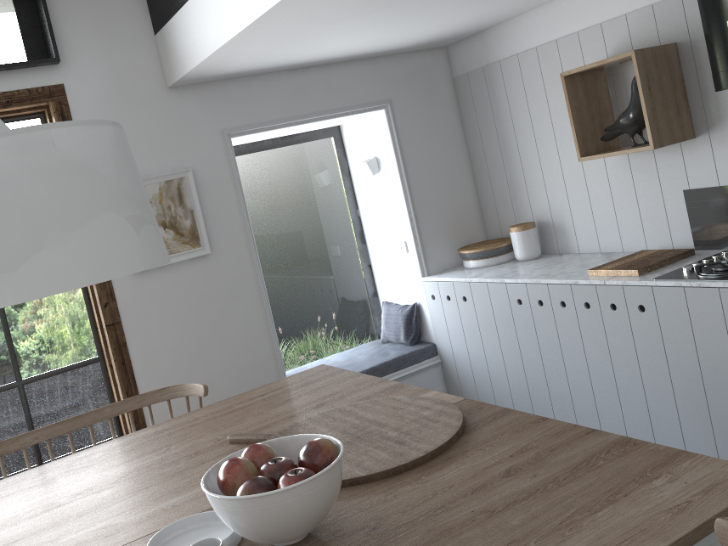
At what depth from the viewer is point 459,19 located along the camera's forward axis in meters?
3.95

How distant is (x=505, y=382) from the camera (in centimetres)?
432

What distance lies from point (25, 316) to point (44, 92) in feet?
3.69

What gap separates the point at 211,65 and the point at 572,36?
1905 millimetres

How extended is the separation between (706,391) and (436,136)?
90.0 inches

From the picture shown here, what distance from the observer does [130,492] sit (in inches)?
83.8

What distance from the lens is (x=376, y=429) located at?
215 cm

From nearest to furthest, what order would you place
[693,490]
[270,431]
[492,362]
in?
[693,490] < [270,431] < [492,362]

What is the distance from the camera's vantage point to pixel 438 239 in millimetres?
4808

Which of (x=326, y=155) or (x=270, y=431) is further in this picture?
(x=326, y=155)

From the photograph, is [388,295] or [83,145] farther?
[388,295]

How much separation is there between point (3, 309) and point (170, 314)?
0.82m

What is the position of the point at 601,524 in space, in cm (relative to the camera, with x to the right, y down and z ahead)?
(44, 46, 145)

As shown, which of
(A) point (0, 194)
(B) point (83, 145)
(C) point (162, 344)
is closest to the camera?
(A) point (0, 194)

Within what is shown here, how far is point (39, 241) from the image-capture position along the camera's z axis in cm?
122

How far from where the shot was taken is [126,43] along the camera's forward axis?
3784 millimetres

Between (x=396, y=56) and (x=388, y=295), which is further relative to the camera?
(x=388, y=295)

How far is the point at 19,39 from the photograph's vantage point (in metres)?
3.63

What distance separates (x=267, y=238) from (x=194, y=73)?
1.44 m

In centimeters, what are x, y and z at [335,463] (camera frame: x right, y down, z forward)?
(-6, 39, 158)

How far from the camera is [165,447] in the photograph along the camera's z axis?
246 cm

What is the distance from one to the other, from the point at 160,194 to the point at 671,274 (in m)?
2.48

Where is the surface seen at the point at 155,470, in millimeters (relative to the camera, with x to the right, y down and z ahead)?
(-623, 590, 2265)
